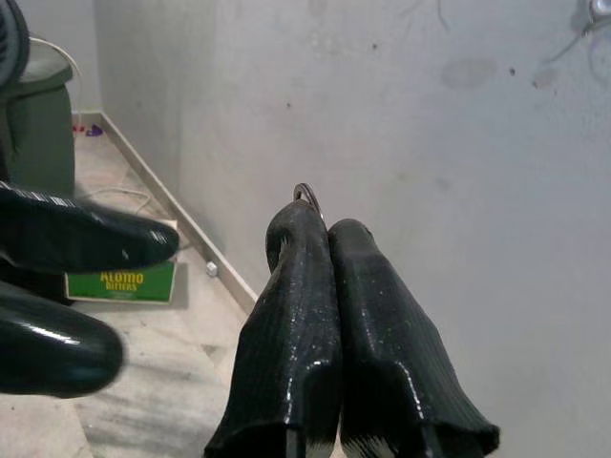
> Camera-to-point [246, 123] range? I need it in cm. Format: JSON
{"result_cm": 96.8}
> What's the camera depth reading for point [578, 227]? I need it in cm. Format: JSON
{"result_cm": 49.5}
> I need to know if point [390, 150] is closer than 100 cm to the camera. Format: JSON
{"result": true}
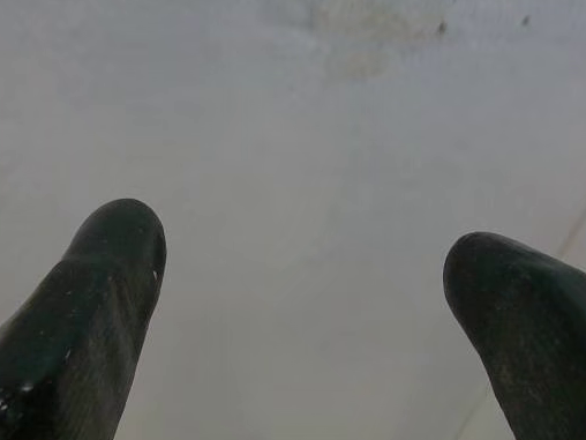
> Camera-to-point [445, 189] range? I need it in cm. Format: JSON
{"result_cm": 34.7}
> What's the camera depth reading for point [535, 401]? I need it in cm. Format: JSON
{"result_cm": 7.3}
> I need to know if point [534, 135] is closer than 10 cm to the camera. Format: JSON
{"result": false}
